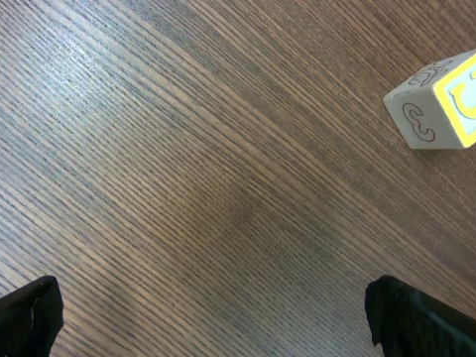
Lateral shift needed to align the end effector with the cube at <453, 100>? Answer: Right: 9.2 centimeters.
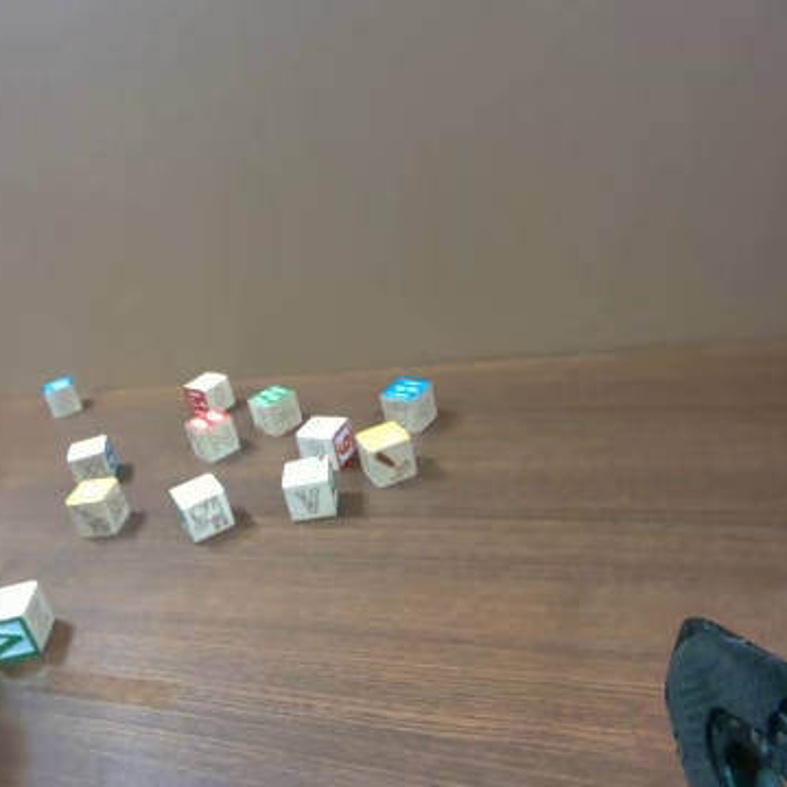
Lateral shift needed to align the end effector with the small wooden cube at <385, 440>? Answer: Right: 3.6 centimeters.
